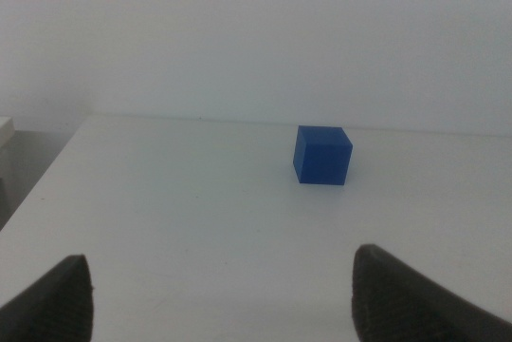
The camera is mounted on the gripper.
Distance the end effector must still advance to come level with the blue cube?
=> ~0.338 m
gripper has to go right for the blue cube?
=> yep
